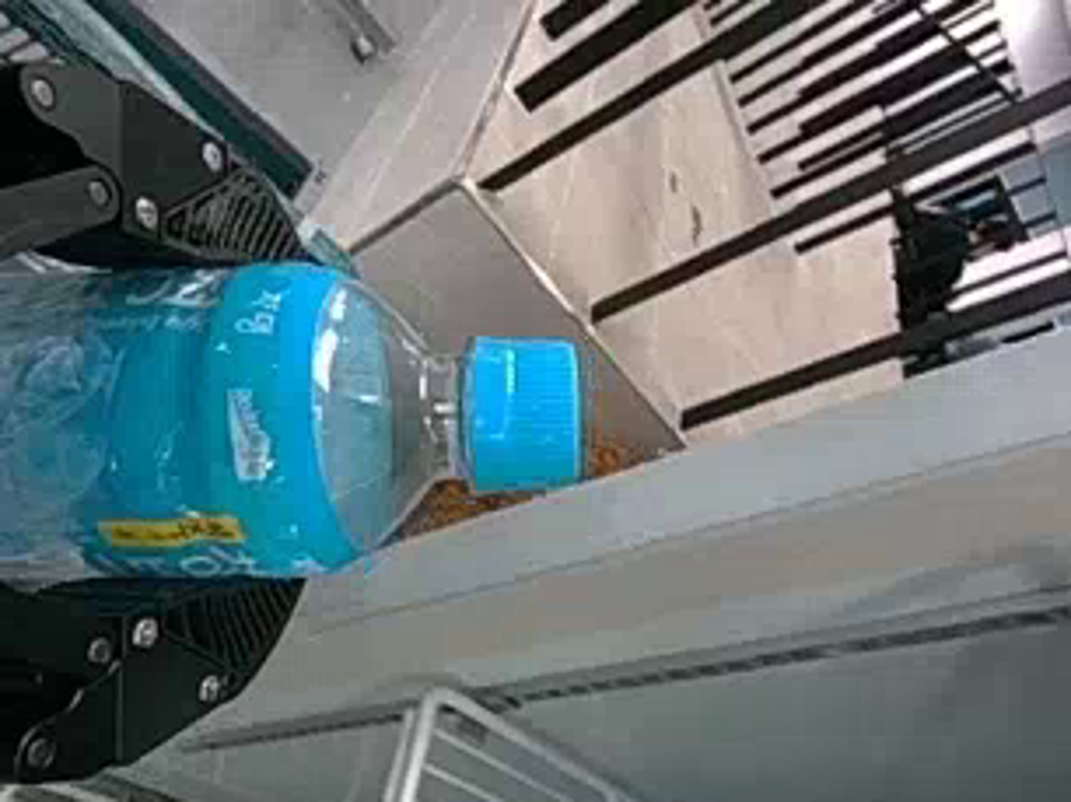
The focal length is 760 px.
(1) If this image were projected onto a thin screen and watched from behind the screen, would the cap at (523, 379) appear to the right or left of the blue-capped bottle at (197, 425)?
Solution: left
(2) Would a person facing the camera see the cap at (523, 379) to the left of the blue-capped bottle at (197, 425)?
Solution: yes
